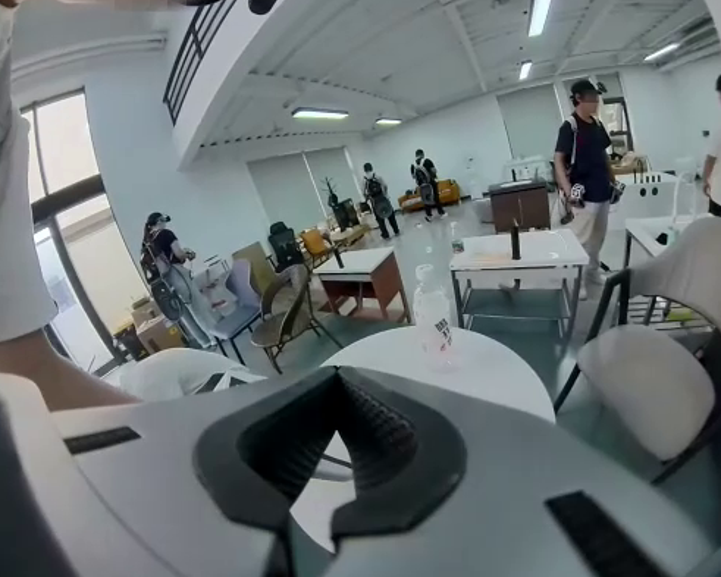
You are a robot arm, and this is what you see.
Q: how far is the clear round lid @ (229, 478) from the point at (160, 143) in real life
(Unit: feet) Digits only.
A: not in the image
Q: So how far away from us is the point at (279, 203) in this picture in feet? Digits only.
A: 13.9
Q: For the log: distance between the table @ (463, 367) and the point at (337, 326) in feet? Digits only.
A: 5.2
